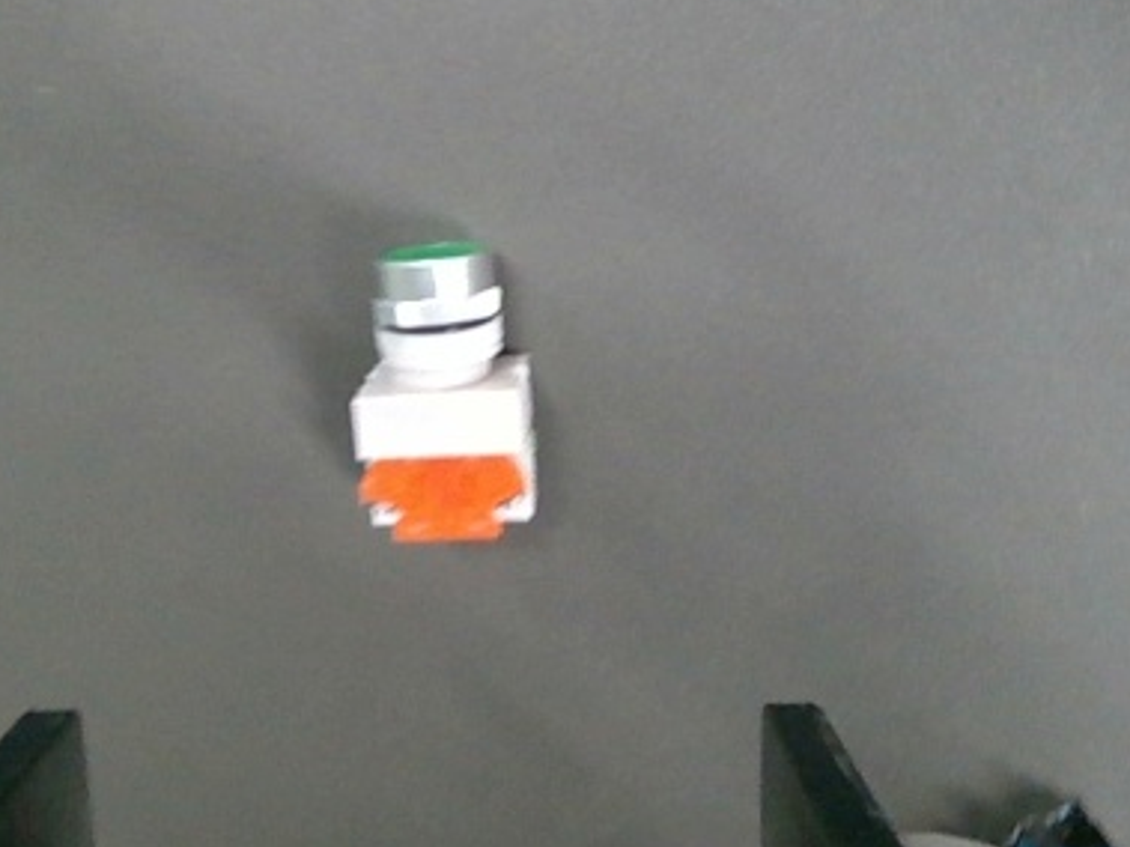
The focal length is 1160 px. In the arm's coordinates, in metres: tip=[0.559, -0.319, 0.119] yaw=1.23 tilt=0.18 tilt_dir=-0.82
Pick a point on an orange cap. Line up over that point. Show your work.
Orange cap: pixel (442, 424)
Going straight down, the gripper lands at: (489, 520)
Gap right in the image ≈ -0.010 m
Gap up in the image ≈ 0.022 m
Image right, in the arm's axes = (cos(yaw), sin(yaw)) = (cos(1.23), sin(1.23)) = (0.334, 0.942)
Image up, in the arm's axes = (-sin(yaw), cos(yaw)) = (-0.942, 0.334)
Move = gap right * image right + gap up * image up = -0.010 * (0.334, 0.942) + 0.022 * (-0.942, 0.334) = (-0.024, -0.002) m
Target = tip + move = (0.559, -0.319) + (-0.024, -0.002) = (0.535, -0.321) m
Distance to move = sqrt((-0.024)^2 + (-0.002)^2) = 0.024 m
Lined up before moving (within 0.02 m)? 0.024 >= 0.02, so no
